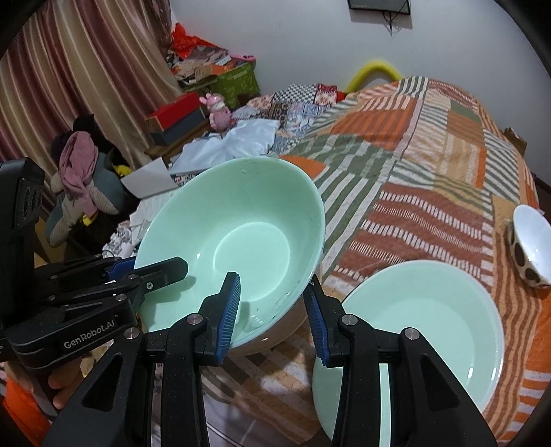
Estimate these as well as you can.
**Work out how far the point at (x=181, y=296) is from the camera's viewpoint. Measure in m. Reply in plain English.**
0.145m from the camera.

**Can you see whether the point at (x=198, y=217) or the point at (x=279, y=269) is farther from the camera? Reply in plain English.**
the point at (x=198, y=217)

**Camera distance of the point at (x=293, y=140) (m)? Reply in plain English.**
Looks like 0.711m.

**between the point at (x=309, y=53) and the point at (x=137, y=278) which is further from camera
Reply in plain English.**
The point at (x=309, y=53) sits farther back.

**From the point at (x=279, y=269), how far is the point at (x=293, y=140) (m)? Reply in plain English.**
About 0.673m.

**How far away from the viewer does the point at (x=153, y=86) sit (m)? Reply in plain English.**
Approximately 1.169m.

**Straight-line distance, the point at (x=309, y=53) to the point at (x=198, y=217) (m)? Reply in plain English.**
Somewhere around 1.623m.

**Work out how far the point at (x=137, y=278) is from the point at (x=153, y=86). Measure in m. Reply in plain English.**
It comes to 1.732m.

